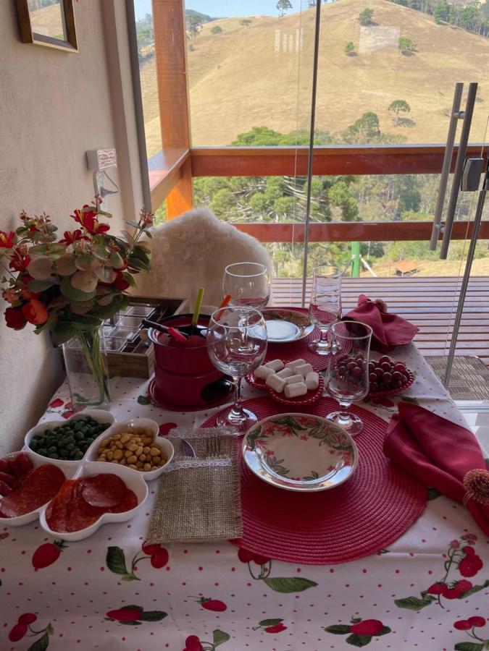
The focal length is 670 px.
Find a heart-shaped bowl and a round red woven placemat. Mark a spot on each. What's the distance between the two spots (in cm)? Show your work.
Heart-shaped bowl: at (104, 518), depth ≈ 97.4 cm
Round red woven placemat: at (329, 510), depth ≈ 101.2 cm
Gap across the image ≈ 33.1 cm
Depth gap = 101.2 - 97.4 = 3.8 cm
Straight-line distance = sqrt(gap across the image^2 + depth gap^2) = sqrt(33.1^2 + 3.8^2) = 33.3 cm
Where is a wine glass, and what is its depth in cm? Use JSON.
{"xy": [236, 355], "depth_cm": 114.3}
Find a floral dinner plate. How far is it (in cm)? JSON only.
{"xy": [299, 453], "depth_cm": 111.5}
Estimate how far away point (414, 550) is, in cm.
95.9
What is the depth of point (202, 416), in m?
1.244
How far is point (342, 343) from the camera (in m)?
1.167
